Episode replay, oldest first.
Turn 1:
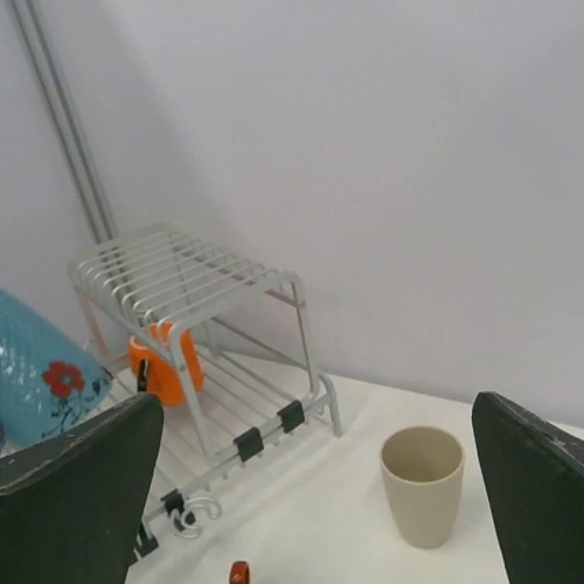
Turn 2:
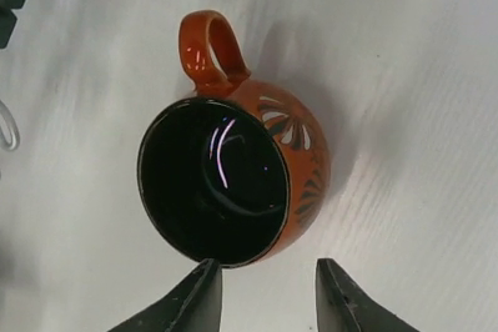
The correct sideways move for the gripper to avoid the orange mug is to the right.
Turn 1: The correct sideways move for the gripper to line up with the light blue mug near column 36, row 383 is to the left.
